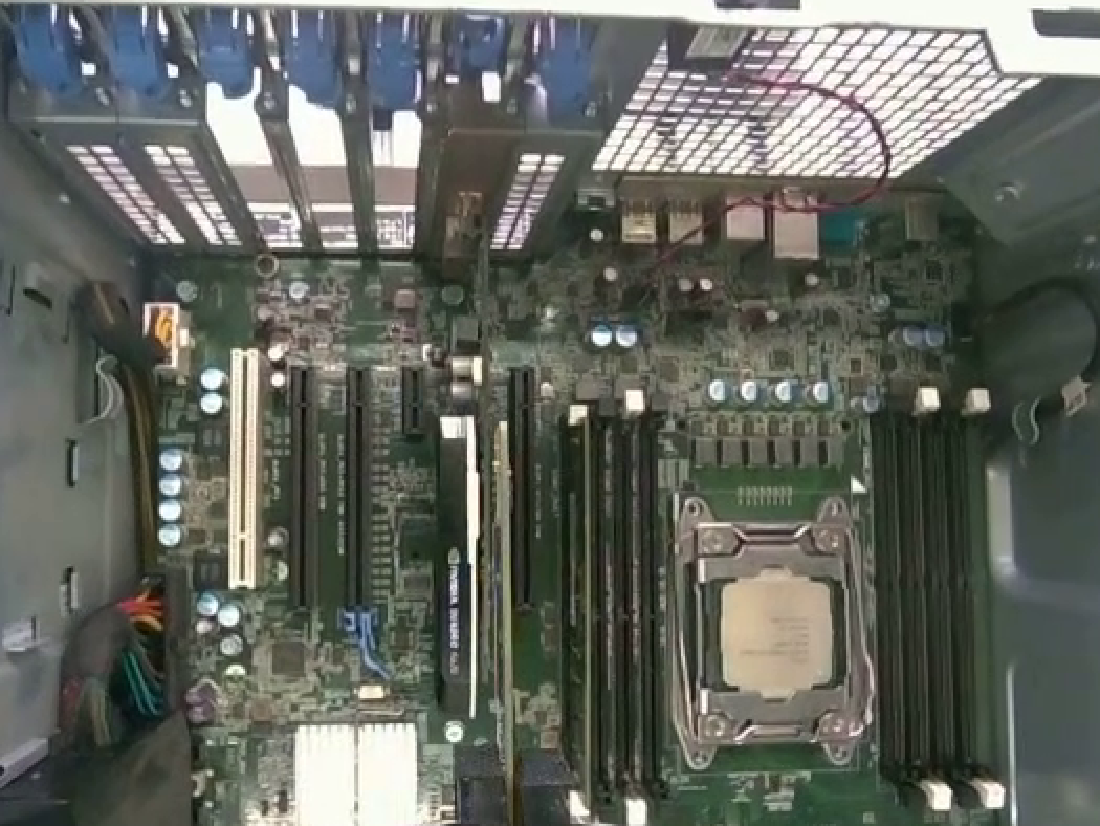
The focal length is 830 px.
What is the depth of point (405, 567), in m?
0.31
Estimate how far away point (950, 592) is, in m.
0.32
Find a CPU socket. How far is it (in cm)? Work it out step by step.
Location: (772, 653)
Opposite edges: (767, 522), (773, 742)
Apparent size = √((773 − 767)² + (742 − 522)²) = 220 px
Physical size ≈ 8.3 cm
Depth = focal length × physical size / apparent size = 830 × 8.3 / 220 = 31.3 cm
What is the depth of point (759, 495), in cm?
32.1
